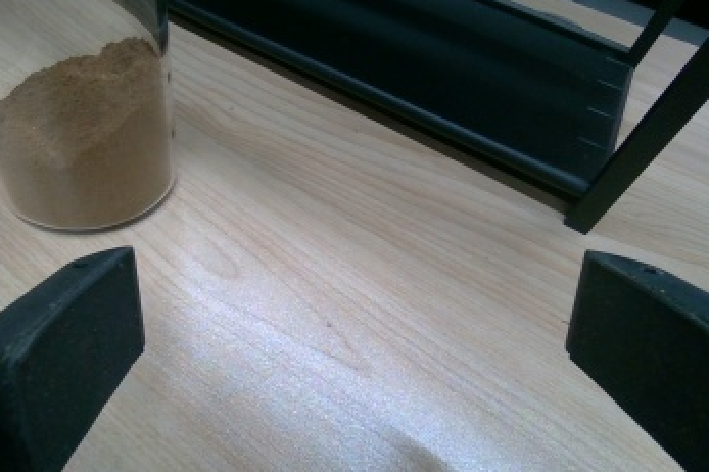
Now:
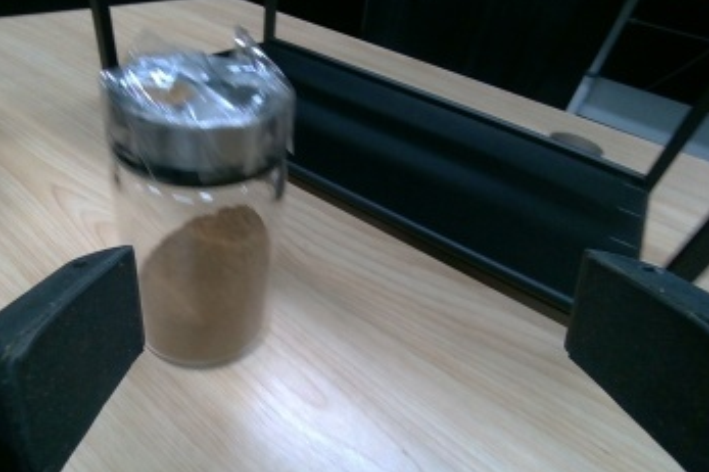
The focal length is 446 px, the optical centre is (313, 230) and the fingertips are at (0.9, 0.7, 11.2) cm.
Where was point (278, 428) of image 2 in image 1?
[173, 300]
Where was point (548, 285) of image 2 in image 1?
[521, 151]
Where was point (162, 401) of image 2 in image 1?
[27, 273]
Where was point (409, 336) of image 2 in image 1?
[347, 203]
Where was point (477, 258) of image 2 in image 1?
[442, 124]
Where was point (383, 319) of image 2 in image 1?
[317, 186]
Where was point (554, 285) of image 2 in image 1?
[528, 152]
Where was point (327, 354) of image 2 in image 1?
[245, 221]
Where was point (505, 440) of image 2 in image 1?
[451, 311]
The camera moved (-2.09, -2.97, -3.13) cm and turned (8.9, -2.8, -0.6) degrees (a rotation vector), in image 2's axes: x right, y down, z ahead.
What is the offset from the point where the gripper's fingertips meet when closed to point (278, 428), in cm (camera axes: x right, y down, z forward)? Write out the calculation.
In image 1: (173, 300)
Lens distortion: small
With the camera's turn undone = (173, 300) rotated by (-8.9, 2.8, 0.6) degrees = (191, 370)
Disparity in x = 191 - 278 = -87 px
Pixels from centre = 191 - 313 = -122 px
Depth = (focal length × move right - pixels from centre × move ahead) / disparity = (446 × (-2.09) - (-122) × (-3.13)) / (-87) = (-932.14 - 381.86) / (-87) = -1314 / (-87) = 15.1 cm
Right of the camera = (x - centre x) × depth / focal length = (278 - 313) × 15.1 / 446 = -1.2 cm
Down from the camera = (y - centre y) × depth / focal length = (428 - 230) × 15.1 / 446 = 6.7 cm
From the fingertips = (right, down, depth) - fingertips = (-1.2, 6.7, 15.1) - (0.9, 0.7, 11.2) = (-2.1, 6.0, 3.9) cm
If I closed now, would that point be between the fingertips? no
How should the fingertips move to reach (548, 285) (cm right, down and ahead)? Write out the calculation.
In image 1: (521, 151)
Lens distortion: small
With the camera's turn undone = (521, 151) rotated by (-8.9, 2.8, 0.6) degrees = (545, 222)
Disparity in y = 222 - 285 = -63 px
Pixels from centre = 222 - 230 = -8 px
Depth = (focal length × move down - pixels from centre × move ahead) / disparity = (446 × (-2.97) - (-8) × (-3.13)) / (-63) = (-1324.62 - 25.04) / (-63) = -1349.66 / (-63) = 21.4 cm
Right of the camera = (x - centre x) × depth / focal length = (548 - 313) × 21.4 / 446 = 11.3 cm
Down from the camera = (y - centre y) × depth / focal length = (285 - 230) × 21.4 / 446 = 2.6 cm
From the fingertips = (right, down, depth) - fingertips = (11.3, 2.6, 21.4) - (0.9, 0.7, 11.2) = (10.4, 1.9, 10.2) cm
If I closed now, would that point be between the fingertips? no
